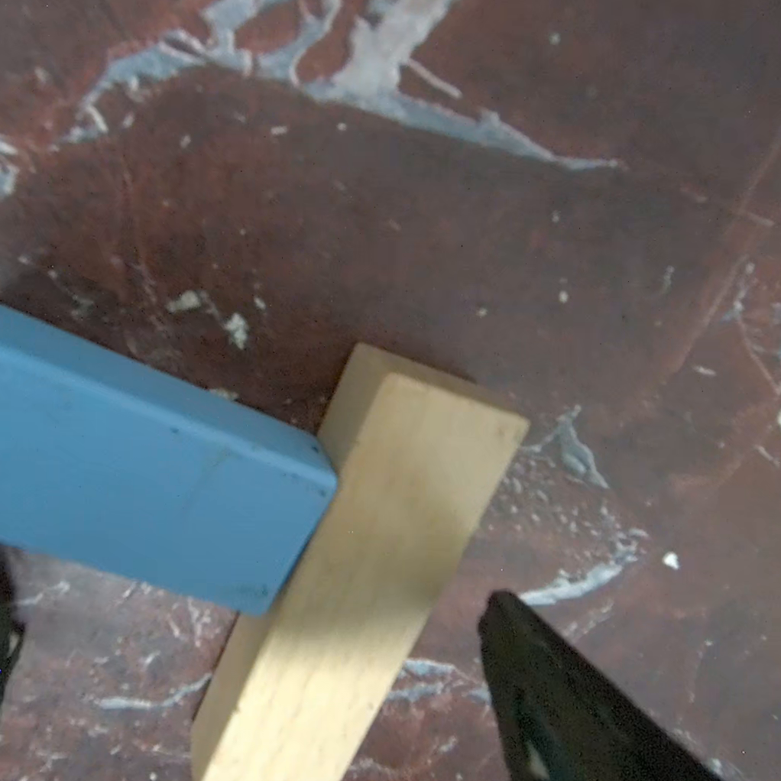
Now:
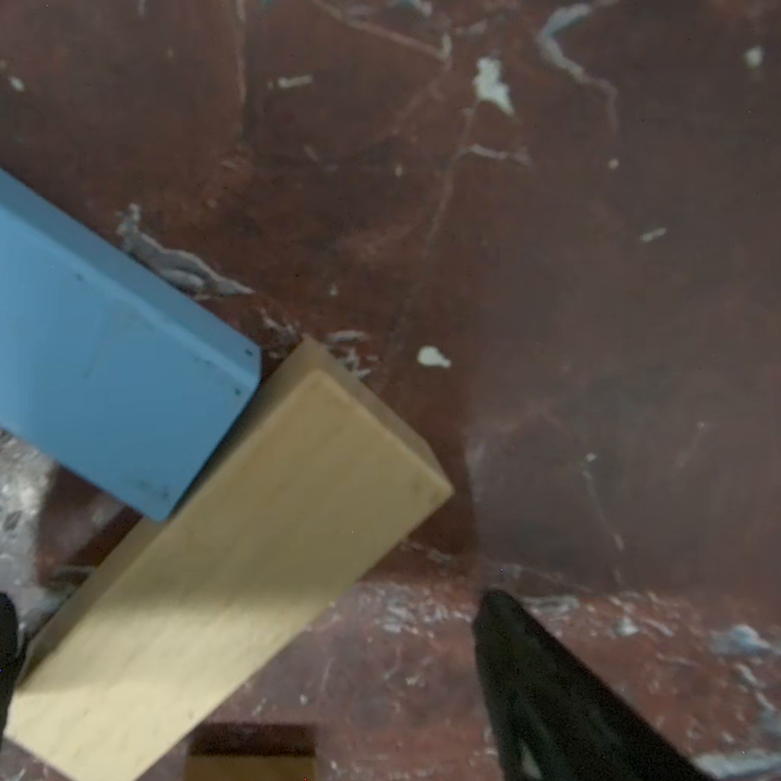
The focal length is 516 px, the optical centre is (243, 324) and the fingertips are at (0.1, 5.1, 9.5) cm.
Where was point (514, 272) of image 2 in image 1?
[736, 524]
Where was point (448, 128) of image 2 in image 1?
[756, 431]
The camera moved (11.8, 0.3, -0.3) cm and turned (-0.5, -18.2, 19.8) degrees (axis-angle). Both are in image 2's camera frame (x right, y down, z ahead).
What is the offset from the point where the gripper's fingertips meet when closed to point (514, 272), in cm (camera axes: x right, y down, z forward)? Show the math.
Match in image 1: (736, 524)
Lens distortion: small
With the camera's turn undone = (736, 524) rotated by (0.5, 18.2, -19.8) degrees = (1282, 312)
Shift in x = 1282 - 514 = 768 px
Pixels from centre = 1282 - 243 = 1039 px
Depth = (focal length · move right - pixels from centre · move ahead) / shift = (516 · 11.8 - 1039 · (-0.3)) / 768 = (6088.8 - (-311.7)) / 768 = 6400.5 / 768 = 8.3 cm
Right of the camera = (x - centre x) · depth / focal length = (514 - 243) · 8.3 / 516 = 4.4 cm
Down from the camera = (y - centre y) · depth / focal length = (272 - 324) · 8.3 / 516 = -0.8 cm
From the fingertips = (right, down, depth) - fingertips = (4.4, -0.8, 8.3) - (0.1, 5.1, 9.5) = (4.3, -5.9, -1.2) cm
Is that point where the fingertips would close? no
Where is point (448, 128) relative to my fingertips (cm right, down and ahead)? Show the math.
Match in image 1: (756, 431)
Lens distortion: small
With the camera's turn undone = (756, 431) rotated by (0.5, 18.2, -19.8) degrees = (1267, 164)
Shift in x = 1267 - 448 = 819 px
Pixels from centre = 1267 - 243 = 1024 px
Depth = (focal length · move right - pixels from centre · move ahead) / shift = (516 · 11.8 - 1024 · (-0.3)) / 819 = (6088.8 - (-307.2)) / 819 = 6396 / 819 = 7.8 cm
Right of the camera ≈ 3.1 cm
Down from the camera ≈ -2.8 cm
From the fingertips = (right, down, depth) - fingertips = (3.1, -2.8, 7.8) - (0.1, 5.1, 9.5) = (3.0, -7.9, -1.7) cm
Is that point where the fingertips would close? no
